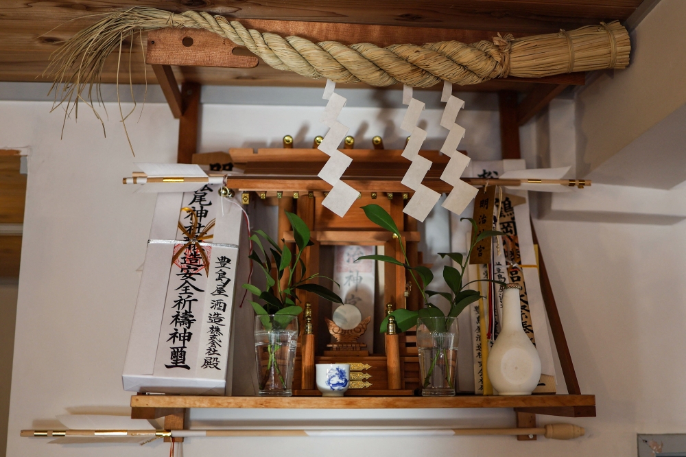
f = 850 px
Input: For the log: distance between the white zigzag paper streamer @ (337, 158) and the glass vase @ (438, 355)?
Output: 0.33 m.
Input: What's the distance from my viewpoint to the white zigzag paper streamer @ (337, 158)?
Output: 1.28 m.
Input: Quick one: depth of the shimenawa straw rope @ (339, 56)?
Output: 1.24 m.
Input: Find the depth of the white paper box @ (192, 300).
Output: 1.32 m.
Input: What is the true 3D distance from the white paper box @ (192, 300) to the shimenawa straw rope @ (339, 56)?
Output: 0.44 m.
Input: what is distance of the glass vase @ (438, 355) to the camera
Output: 1.25 m.
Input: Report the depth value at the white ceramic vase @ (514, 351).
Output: 1.25 m.
